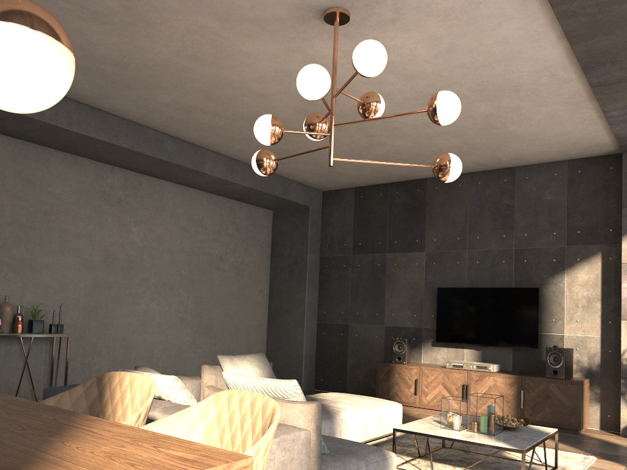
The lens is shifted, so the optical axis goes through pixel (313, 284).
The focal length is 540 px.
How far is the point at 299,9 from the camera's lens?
11.4 ft

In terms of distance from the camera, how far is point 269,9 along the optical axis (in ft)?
11.4

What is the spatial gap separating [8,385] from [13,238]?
146 cm

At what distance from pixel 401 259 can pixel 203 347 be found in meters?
2.98

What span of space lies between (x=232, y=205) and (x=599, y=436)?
5.43 metres

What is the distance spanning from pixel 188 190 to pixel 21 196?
7.17 feet

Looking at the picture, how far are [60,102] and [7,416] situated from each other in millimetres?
4287

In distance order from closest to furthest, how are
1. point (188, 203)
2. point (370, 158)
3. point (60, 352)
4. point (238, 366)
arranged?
point (238, 366)
point (60, 352)
point (370, 158)
point (188, 203)

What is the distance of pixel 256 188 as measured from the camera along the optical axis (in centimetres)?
717

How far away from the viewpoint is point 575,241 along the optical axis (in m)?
6.19

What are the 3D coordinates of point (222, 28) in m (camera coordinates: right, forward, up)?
(-0.63, 3.73, 1.77)

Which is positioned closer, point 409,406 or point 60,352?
point 60,352

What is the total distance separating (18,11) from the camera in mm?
1084

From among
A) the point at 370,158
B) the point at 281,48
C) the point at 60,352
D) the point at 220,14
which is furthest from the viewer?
the point at 370,158

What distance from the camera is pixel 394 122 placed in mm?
5364

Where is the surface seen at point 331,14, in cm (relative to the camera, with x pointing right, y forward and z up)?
(12, 345, 172)

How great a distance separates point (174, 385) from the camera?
9.93 feet

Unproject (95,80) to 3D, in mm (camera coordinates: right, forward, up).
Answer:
(-1879, 4668, 1763)

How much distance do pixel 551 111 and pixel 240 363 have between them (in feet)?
11.7

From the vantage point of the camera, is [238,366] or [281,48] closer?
[281,48]

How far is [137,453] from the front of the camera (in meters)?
1.22

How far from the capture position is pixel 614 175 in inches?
236

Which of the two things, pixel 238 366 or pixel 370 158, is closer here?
pixel 238 366
